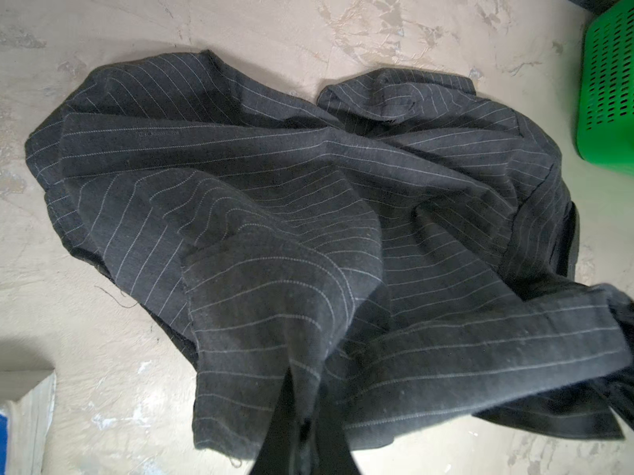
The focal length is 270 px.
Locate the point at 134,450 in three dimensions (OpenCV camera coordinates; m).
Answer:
(-0.155, 0.170, 0.224)

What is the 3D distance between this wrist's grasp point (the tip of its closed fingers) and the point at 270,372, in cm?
1.2

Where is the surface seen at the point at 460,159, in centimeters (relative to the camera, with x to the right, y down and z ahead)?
(15.4, -8.0, 29.3)

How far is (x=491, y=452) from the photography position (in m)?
0.358

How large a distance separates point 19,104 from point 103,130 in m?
0.107

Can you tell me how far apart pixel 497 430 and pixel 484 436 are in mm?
23

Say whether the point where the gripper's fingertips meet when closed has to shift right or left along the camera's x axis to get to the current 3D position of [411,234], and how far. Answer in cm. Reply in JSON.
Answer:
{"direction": "right", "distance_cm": 9.9}

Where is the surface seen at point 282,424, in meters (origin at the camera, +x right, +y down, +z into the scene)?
(-0.009, 0.045, 0.069)

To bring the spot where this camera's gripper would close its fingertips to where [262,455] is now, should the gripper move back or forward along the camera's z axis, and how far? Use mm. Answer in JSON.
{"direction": "back", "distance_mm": 35}

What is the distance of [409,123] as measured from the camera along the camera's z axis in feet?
0.936

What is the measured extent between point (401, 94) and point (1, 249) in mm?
349

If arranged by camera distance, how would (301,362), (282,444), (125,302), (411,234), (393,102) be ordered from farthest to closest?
(411,234), (393,102), (125,302), (301,362), (282,444)

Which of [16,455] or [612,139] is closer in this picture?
[16,455]

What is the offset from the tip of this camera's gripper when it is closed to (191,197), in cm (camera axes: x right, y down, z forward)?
(-7.0, -7.1, 5.9)

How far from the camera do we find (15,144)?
0.192 metres

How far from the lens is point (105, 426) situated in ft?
0.710

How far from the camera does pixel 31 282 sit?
0.198 metres

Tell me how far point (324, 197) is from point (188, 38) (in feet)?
0.611

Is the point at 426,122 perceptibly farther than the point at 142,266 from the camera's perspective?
Yes

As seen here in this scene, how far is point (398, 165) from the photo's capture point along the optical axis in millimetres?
252

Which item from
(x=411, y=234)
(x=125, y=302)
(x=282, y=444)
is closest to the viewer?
(x=282, y=444)

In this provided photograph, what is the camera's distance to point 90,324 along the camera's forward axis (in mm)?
211

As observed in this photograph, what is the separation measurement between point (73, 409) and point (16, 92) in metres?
0.239

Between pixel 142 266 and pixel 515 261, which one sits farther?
pixel 515 261

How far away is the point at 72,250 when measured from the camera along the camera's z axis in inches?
7.64

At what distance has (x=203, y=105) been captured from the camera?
21.5cm

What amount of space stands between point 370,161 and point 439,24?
215 millimetres
